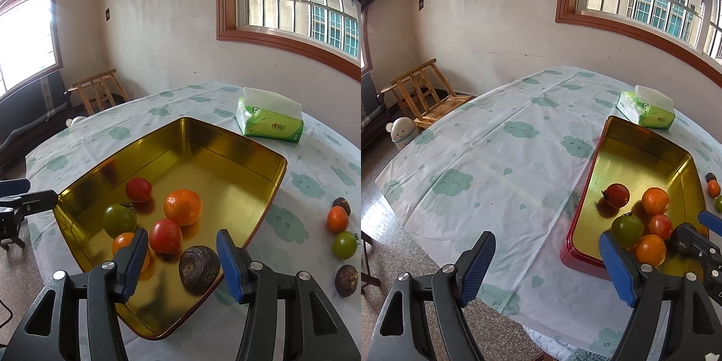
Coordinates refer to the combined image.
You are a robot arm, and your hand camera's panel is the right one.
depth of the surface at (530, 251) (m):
0.167
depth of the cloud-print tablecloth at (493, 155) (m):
0.249
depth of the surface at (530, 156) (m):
0.252
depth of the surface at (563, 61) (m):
0.805
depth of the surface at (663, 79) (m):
0.558
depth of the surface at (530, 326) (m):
0.121
